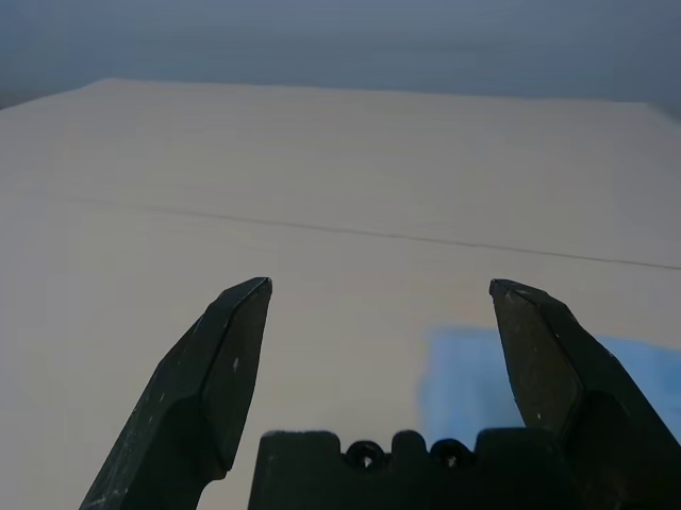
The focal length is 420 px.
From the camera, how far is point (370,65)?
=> Relative to the camera, point (370,65) sits at a depth of 66 cm.
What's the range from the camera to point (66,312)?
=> The distance between the camera and point (66,312) comes out to 30 cm.
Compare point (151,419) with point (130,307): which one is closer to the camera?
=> Of point (151,419) and point (130,307), the shallower in depth is point (151,419).
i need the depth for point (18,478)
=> The camera sees point (18,478) at a depth of 20 cm.
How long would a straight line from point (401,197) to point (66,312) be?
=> The direct distance between point (401,197) and point (66,312) works out to 31 cm.
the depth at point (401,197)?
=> In this image, the depth of point (401,197) is roughly 43 cm.
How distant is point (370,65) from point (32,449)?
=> In the real scene, point (32,449) and point (370,65) are separated by 64 cm, point to point.
